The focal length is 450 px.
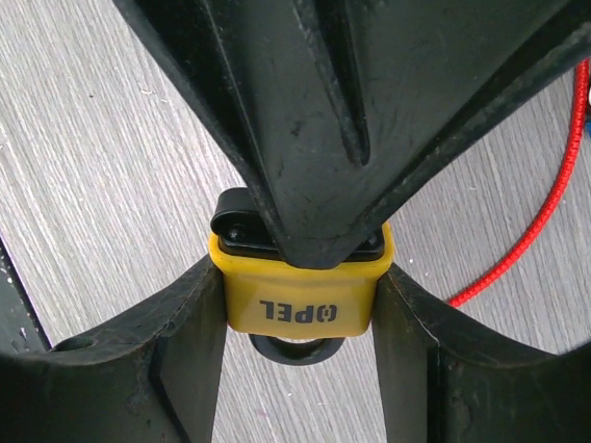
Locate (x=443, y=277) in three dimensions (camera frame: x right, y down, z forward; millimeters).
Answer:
(84, 31, 251)

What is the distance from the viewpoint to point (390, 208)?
86mm

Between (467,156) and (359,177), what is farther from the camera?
(467,156)

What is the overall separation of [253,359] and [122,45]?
0.192 meters

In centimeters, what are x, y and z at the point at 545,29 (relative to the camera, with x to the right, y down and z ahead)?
(3.0, -2.3, 5.3)

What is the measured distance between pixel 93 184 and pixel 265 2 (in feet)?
0.741

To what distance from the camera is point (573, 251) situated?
0.790 feet

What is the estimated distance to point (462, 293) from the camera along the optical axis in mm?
251

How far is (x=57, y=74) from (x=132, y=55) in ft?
0.144

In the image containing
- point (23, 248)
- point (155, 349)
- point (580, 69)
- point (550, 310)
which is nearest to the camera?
point (155, 349)

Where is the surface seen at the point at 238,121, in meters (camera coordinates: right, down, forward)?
(-0.010, -0.018, 0.079)

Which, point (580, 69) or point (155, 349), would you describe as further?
point (580, 69)

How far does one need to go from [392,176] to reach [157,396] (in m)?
0.055

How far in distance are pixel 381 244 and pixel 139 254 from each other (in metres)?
0.185

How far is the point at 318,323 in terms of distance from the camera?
129mm

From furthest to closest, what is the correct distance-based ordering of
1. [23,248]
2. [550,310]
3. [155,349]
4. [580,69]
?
1. [23,248]
2. [550,310]
3. [580,69]
4. [155,349]

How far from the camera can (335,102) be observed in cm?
7.1

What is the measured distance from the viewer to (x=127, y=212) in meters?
0.260

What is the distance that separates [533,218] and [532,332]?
0.221ft

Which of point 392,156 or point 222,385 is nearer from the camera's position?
point 392,156

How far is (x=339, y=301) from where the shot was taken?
0.126 m

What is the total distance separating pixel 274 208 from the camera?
0.305 feet

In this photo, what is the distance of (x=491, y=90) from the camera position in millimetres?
61
